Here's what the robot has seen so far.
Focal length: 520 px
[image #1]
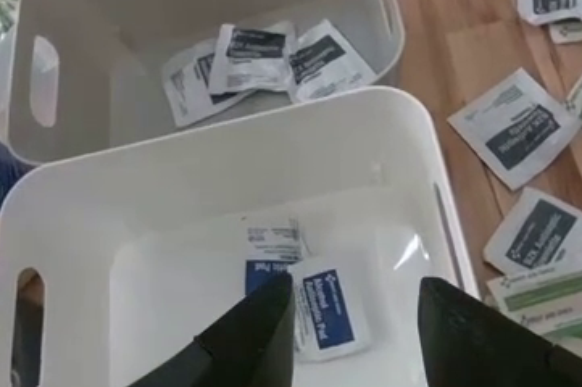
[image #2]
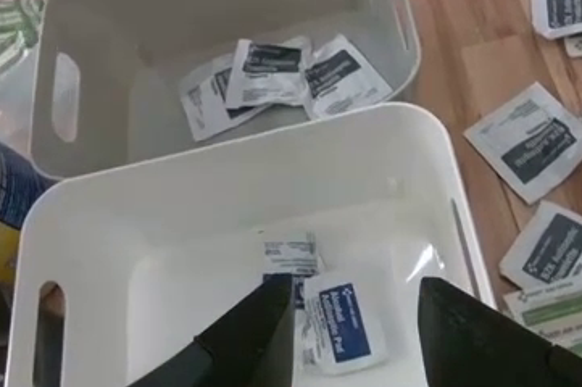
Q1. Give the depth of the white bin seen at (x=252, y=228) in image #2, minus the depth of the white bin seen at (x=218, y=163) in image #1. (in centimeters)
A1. 4.6

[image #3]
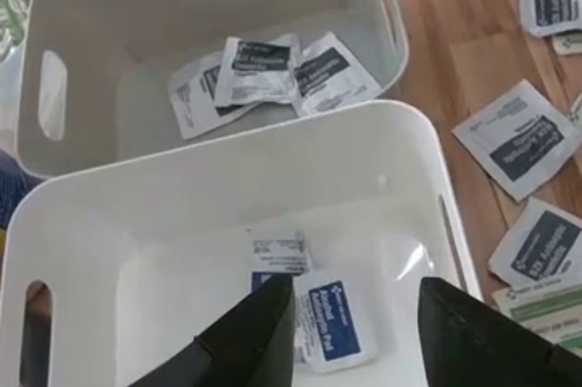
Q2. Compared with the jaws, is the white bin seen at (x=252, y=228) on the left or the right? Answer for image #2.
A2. left

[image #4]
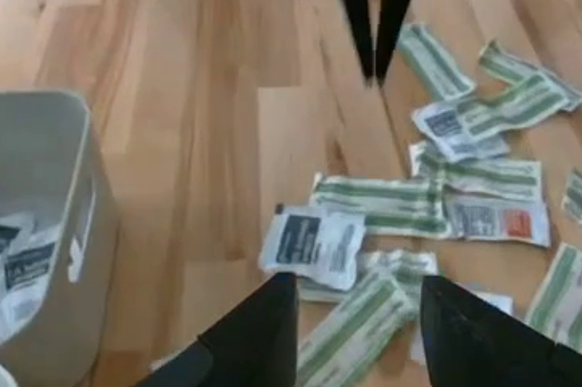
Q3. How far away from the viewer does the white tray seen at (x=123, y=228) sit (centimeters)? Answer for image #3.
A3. 28.2

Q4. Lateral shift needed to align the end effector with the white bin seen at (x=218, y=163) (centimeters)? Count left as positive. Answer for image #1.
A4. +5.9

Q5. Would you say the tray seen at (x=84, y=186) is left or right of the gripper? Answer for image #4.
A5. left

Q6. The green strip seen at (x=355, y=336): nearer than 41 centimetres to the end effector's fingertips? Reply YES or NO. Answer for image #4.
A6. YES

